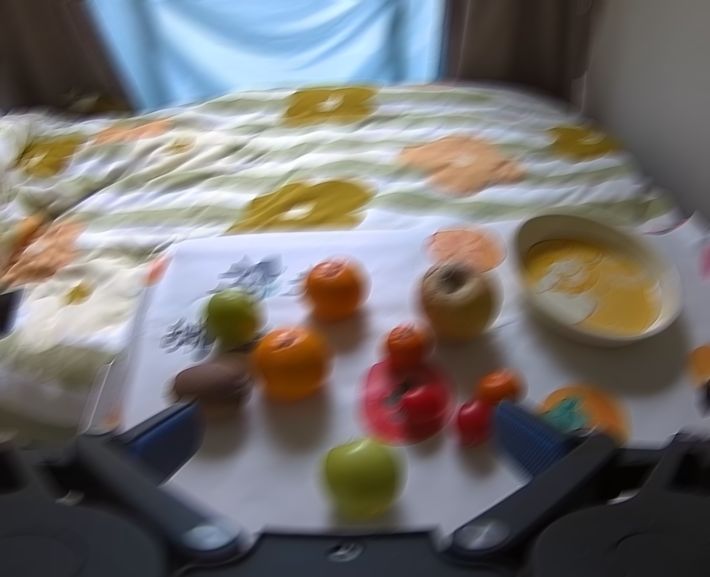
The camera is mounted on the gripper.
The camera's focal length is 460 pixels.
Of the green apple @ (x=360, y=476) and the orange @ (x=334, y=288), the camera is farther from the orange.
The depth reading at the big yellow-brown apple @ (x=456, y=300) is 369 mm.
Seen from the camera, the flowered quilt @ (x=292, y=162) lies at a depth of 1044 mm.
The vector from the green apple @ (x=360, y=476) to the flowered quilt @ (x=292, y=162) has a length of 890 mm.
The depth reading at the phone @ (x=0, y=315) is 686 mm.
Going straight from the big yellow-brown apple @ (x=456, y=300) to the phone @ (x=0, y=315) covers 829 mm.
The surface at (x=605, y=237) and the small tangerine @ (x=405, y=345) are 305 mm apart.
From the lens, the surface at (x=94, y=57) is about 1339 mm away.
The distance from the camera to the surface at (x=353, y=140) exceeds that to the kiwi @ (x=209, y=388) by 761 mm.
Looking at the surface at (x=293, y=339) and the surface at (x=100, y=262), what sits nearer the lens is the surface at (x=293, y=339).
